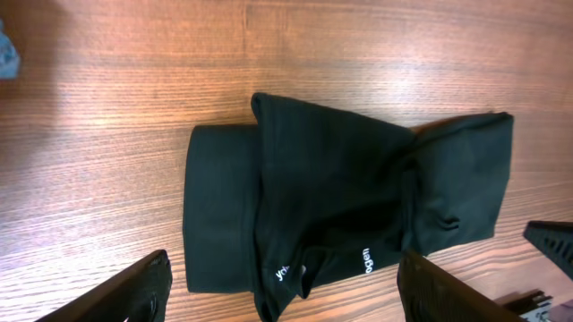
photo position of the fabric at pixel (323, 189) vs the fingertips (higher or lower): higher
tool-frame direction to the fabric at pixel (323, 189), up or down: down
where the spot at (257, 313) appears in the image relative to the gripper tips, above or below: below
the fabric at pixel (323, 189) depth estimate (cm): 28
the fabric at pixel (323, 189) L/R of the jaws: right
